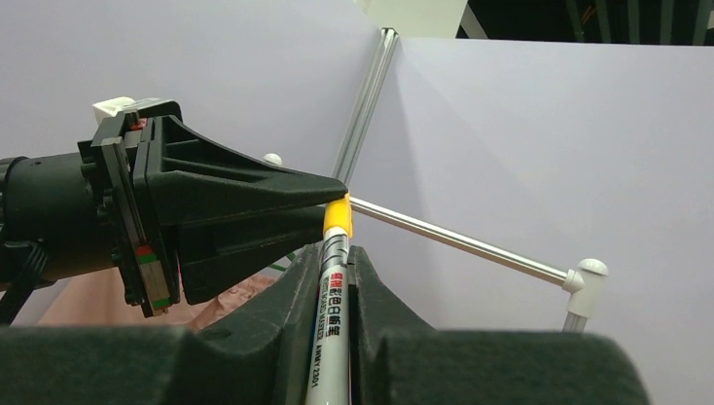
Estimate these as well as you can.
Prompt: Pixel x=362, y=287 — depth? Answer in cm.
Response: about 10.4 cm

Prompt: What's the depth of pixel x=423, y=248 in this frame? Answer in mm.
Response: about 798 mm

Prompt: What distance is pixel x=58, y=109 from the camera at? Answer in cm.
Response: about 50.6 cm

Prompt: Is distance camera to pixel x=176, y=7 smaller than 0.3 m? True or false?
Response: false

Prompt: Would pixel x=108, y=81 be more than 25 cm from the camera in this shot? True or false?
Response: true

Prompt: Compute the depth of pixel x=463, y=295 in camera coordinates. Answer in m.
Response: about 0.740 m

